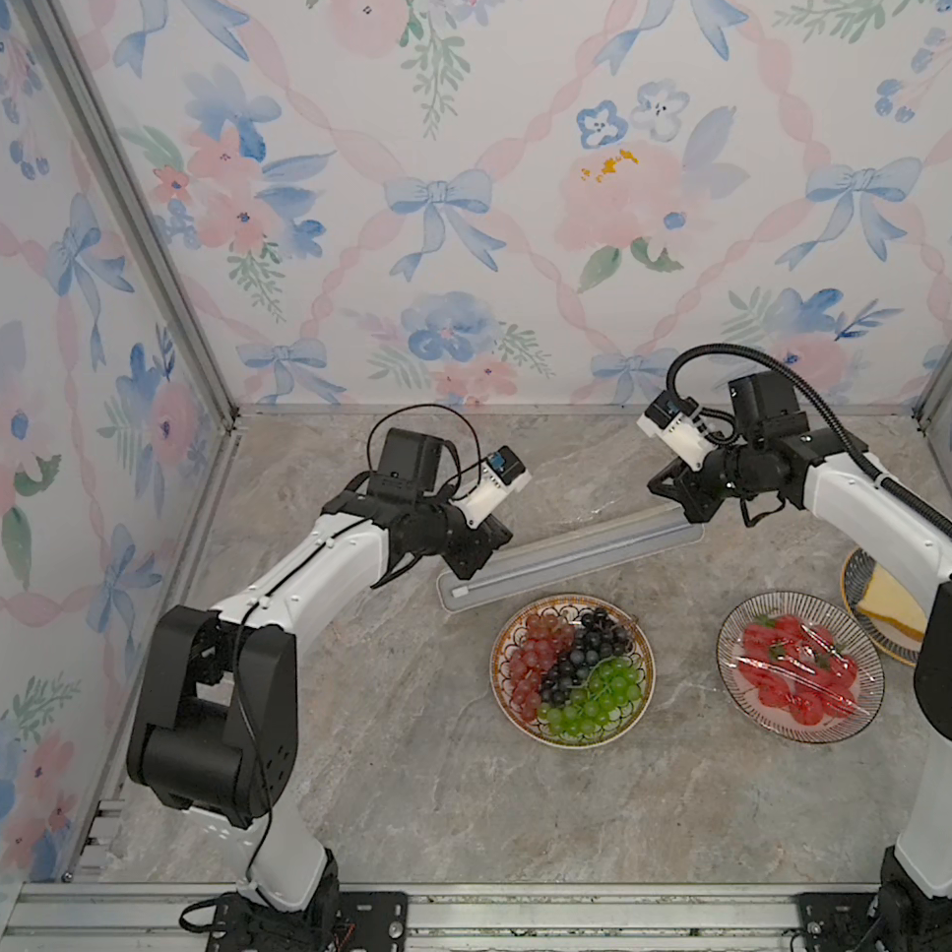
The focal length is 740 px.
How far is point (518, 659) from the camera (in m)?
0.92
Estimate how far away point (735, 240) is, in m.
1.04
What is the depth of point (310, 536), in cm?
62.2
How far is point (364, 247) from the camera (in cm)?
103.9
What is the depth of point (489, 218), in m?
1.01
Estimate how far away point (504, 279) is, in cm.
108.5
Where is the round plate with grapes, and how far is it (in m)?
(567, 664), 0.901 m
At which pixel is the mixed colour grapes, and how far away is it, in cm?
(564, 664), 90.2 cm
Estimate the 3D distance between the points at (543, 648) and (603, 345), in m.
0.51
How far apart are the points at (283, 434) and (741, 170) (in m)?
0.80
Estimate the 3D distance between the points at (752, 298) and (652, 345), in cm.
16.6
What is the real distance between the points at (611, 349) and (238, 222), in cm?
57.5
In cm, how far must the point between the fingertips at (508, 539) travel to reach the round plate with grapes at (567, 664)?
16.9
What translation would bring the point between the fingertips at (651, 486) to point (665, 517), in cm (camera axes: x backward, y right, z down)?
-3.7, 2.4, 4.0
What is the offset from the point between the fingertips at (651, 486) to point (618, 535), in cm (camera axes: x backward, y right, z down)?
-3.0, -3.8, 6.3
